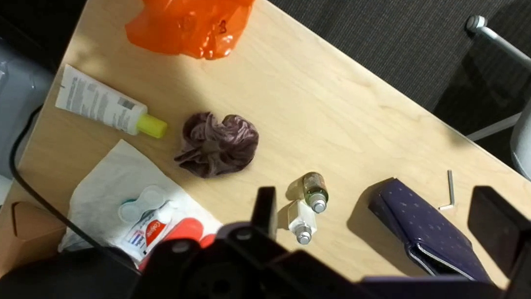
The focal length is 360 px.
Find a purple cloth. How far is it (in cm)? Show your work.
Position in the image: (220, 145)
Edges: (182, 135), (253, 156)
Span in the image = √((253 - 182)² + (156 - 135)²) = 74 px
True span ≈ 8.8 cm
Distance from the camera = focal length × true span / span in the image = 360 × 8.8 / 74 = 42.8 cm
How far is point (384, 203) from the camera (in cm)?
44.9
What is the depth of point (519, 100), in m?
1.27
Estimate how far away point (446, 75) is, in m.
1.22
